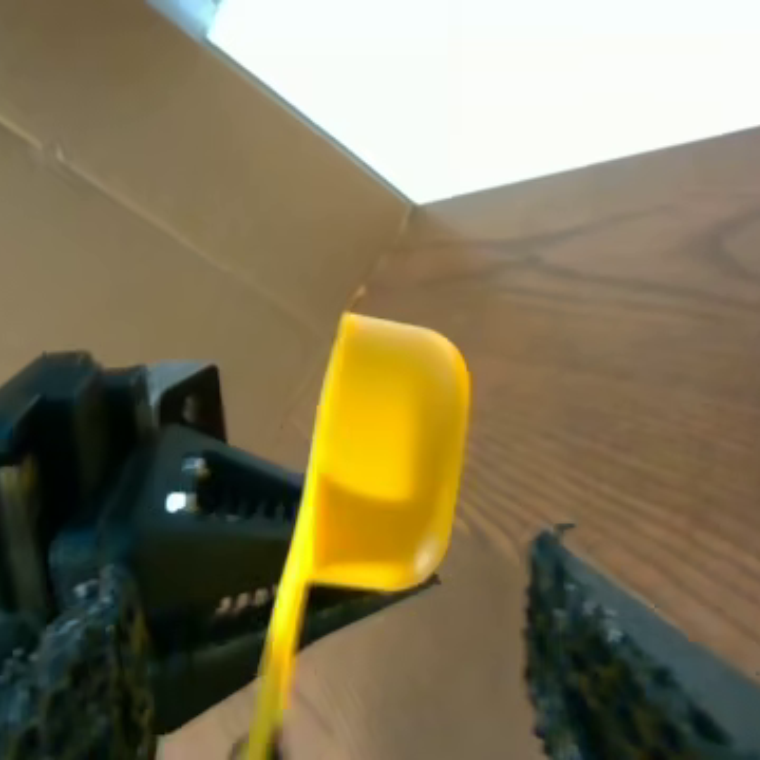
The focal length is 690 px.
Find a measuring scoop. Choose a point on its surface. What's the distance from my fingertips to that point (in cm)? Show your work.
Where the fingertips would meet: at (308, 628), depth ~ 9.5 cm
Measuring scoop: at (389, 435), depth ~ 14.5 cm
Ahead = object depth - fingertip depth = 14.5 - 9.5 = 5.0 cm
Right of the fingertips ~ 1.7 cm
Down from the fingertips ~ -2.2 cm
Distance = sqrt(ahead**2 + right**2 + down**2) = sqrt(5.0**2 + 1.7**2 + (-2.2)**2) = 5.7 cm
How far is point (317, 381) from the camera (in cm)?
90.3
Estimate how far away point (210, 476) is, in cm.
17.9
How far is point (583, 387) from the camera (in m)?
0.486
